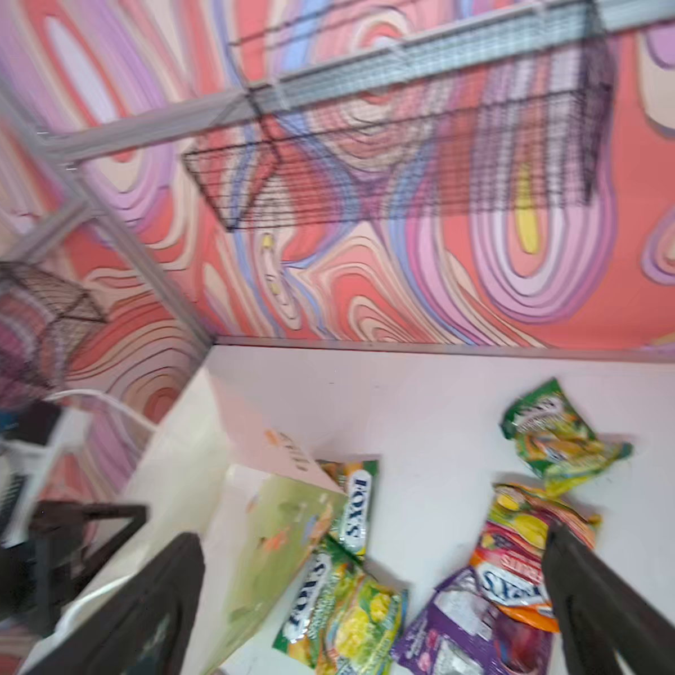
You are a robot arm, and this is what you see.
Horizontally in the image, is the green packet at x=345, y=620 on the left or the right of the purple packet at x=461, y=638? left
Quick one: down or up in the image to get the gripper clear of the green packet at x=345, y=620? up
